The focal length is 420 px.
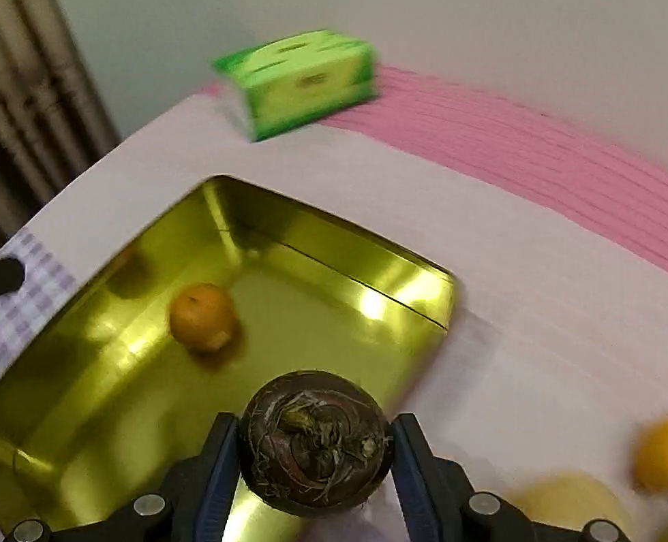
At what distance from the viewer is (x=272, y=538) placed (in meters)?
0.159

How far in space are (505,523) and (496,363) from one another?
15.1 cm

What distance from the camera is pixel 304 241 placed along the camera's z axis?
25.2cm

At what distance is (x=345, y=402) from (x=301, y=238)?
15.9cm

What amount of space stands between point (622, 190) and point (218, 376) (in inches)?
13.28

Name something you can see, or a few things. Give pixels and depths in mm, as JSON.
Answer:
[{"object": "dark brown round fruit", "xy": [315, 452], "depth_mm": 94}, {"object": "gold tin tray", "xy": [93, 292], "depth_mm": 211}, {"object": "pale yellow fruit", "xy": [577, 503], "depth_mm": 119}, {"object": "green tissue pack", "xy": [300, 84], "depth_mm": 340}]

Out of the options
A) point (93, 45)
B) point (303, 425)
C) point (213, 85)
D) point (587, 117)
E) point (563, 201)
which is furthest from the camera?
point (93, 45)

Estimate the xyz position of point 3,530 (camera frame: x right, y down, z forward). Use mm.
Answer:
(-150, 113, 116)

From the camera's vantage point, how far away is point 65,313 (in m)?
0.199

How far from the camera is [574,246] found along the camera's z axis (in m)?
0.254

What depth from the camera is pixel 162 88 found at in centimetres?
73.2

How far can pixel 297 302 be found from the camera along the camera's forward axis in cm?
24.3

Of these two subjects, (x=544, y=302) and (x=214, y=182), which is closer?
(x=544, y=302)

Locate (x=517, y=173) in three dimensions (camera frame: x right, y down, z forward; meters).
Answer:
(0.145, -0.080, 0.305)

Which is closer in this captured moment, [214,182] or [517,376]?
[517,376]

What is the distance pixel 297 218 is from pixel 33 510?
0.233 meters

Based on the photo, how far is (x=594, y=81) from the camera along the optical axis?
11.92 inches

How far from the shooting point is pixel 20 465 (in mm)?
183
